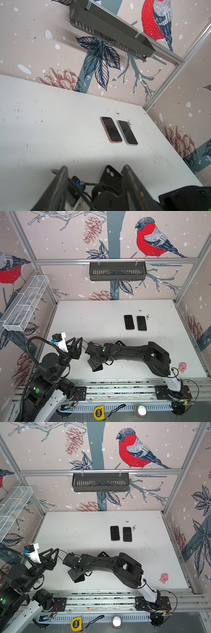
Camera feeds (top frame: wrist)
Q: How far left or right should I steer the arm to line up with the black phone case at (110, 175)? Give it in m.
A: right 0.059 m
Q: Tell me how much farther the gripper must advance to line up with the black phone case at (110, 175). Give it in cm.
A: 20.8 cm
